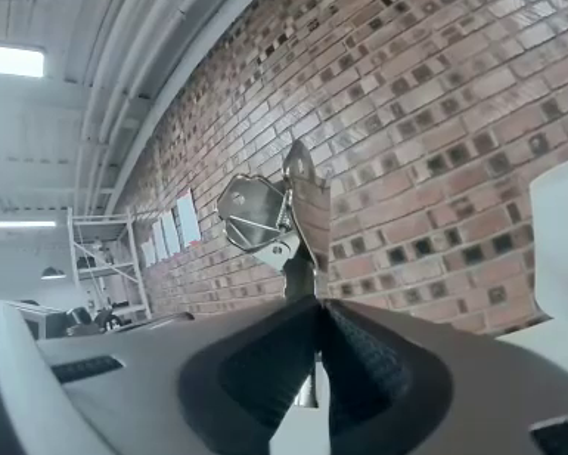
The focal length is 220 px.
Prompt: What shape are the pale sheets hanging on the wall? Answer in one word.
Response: Rectangular

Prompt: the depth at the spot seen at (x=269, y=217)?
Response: It's about 0.12 meters away.

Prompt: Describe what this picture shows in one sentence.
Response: A gripper holds up a shiny metal object in a room with a patterned brick wall, pale sheets on that wall, and a shelving rack in the background.

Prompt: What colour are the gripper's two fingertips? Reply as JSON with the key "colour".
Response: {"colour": "black"}

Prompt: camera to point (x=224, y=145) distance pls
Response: The depth is 0.96 meters.

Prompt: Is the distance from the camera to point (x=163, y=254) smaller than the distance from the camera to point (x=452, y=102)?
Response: No

